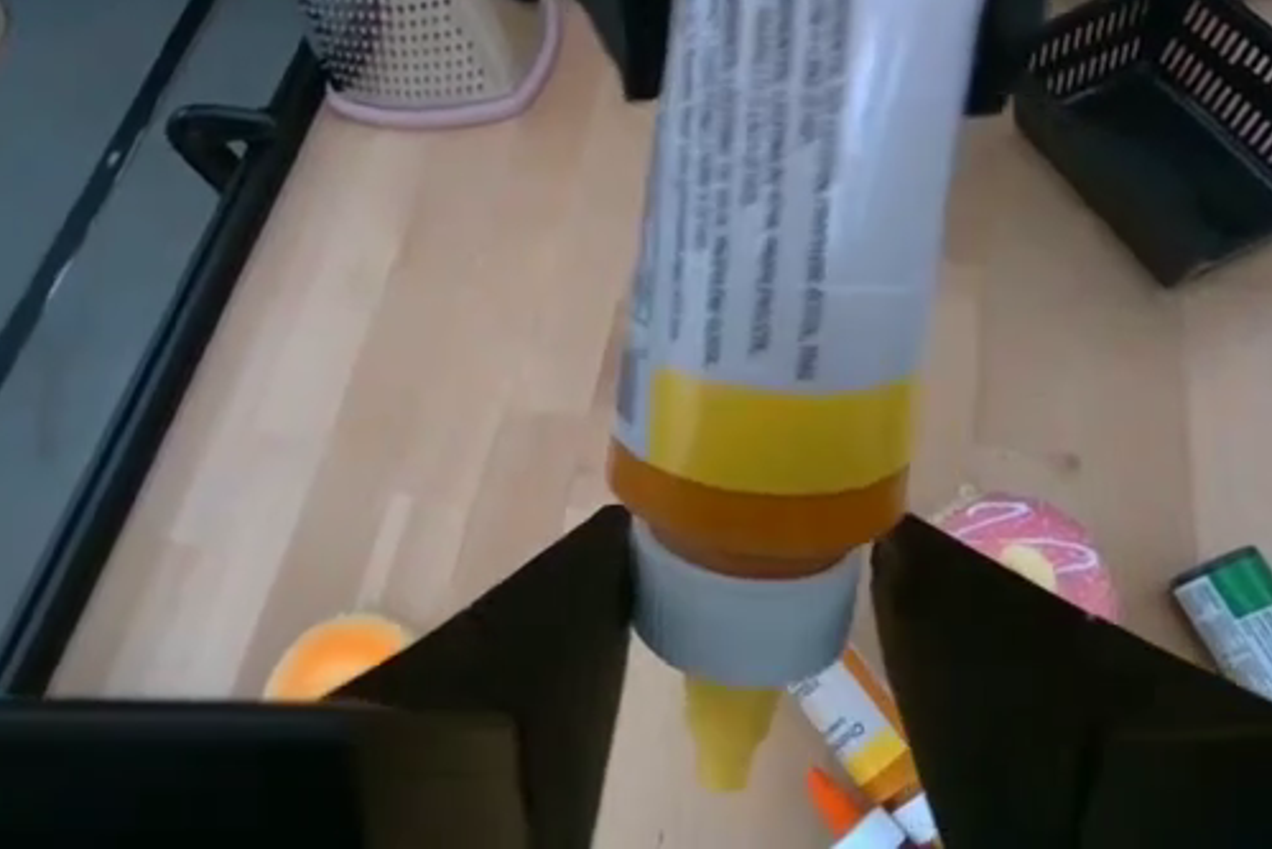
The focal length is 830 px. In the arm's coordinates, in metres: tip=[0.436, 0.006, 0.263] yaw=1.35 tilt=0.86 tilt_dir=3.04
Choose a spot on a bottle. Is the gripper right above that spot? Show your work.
Bottle: pixel (794, 263)
Where the gripper would land: (749, 542)
Offset right in the picture ≈ 0.008 m
Offset up in the picture ≈ 0.013 m
Picture right, in the arm's axes = (cos(yaw), sin(yaw)) = (cos(1.35), sin(1.35)) = (0.219, 0.976)
Picture up, in the arm's axes = (-sin(yaw), cos(yaw)) = (-0.976, 0.219)
Move = offset right × picture right + offset up × picture up = 0.008 × (0.219, 0.976) + 0.013 × (-0.976, 0.219) = (-0.011, 0.011) m
Target = tip + move = (0.436, 0.006) + (-0.011, 0.011) = (0.425, 0.017) m
Distance to move = √((-0.011)² + 0.011²) = 0.016 m
Lined up (within 0.02 m)? 0.016 < 0.02, so yes
